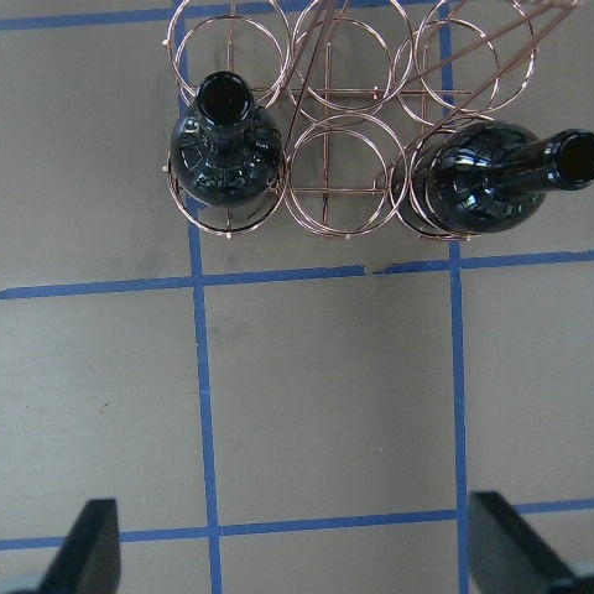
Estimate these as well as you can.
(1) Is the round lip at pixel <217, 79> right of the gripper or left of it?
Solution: left
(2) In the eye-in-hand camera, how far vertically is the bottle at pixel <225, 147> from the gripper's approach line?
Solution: up: 12.6 centimeters
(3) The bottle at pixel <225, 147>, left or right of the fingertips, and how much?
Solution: left: 2.4 centimeters
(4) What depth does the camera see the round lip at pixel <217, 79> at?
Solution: around 26.5 centimeters
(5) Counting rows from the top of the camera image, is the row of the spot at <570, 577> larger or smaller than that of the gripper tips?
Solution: larger
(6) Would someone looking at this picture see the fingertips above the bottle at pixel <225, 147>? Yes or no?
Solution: no
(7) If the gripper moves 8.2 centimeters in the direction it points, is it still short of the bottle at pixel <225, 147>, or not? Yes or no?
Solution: yes
